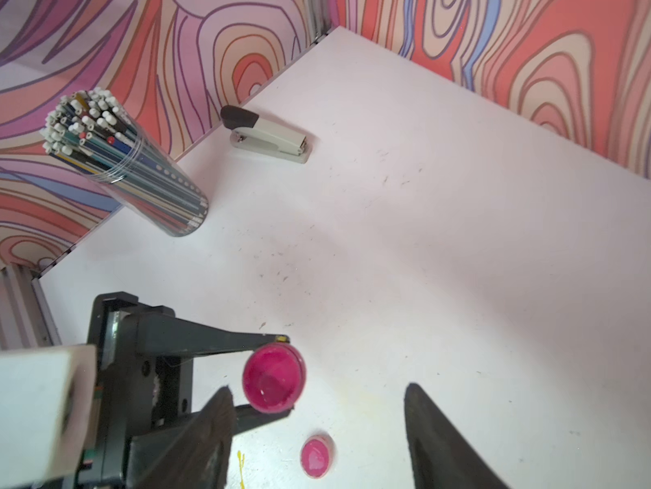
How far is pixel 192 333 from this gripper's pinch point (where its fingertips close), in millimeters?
91

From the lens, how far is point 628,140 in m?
0.358

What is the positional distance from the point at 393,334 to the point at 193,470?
288mm

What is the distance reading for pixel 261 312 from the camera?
36.2 cm

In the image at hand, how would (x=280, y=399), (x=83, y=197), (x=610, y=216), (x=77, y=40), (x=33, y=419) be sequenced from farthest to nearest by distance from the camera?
(x=83, y=197), (x=77, y=40), (x=610, y=216), (x=280, y=399), (x=33, y=419)

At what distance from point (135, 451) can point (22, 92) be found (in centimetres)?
49.1

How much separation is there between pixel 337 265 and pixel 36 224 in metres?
0.518

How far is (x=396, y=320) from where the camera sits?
33.2 cm

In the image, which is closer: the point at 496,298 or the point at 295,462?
the point at 295,462

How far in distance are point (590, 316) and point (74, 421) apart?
429mm

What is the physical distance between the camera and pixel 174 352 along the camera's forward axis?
0.473 ft

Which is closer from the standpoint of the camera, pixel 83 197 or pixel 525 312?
pixel 525 312

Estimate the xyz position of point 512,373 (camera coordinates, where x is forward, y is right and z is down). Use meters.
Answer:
(0.294, 0.200, 0.128)

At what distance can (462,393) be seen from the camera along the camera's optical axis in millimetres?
294

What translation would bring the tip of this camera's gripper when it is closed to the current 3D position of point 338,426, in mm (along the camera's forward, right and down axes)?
(204, 15, 135)

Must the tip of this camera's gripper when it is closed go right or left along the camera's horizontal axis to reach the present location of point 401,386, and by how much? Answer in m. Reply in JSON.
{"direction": "right", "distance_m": 0.085}

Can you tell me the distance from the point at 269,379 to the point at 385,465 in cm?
22.6

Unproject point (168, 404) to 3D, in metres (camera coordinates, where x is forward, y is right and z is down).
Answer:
(0.157, -0.091, 0.086)

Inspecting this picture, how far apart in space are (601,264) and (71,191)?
0.782 meters

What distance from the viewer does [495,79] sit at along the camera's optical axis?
1.402 ft

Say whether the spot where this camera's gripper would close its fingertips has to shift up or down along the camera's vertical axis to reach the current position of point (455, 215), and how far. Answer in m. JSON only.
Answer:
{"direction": "up", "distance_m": 0.087}

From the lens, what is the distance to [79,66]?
38.6 centimetres

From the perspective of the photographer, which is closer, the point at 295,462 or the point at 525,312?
the point at 295,462

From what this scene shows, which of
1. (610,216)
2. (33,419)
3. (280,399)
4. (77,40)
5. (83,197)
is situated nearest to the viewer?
(33,419)

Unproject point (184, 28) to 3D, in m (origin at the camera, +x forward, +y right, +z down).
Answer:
(0.445, -0.232, -0.331)

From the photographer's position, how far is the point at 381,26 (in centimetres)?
51.7

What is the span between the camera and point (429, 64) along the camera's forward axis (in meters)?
0.495
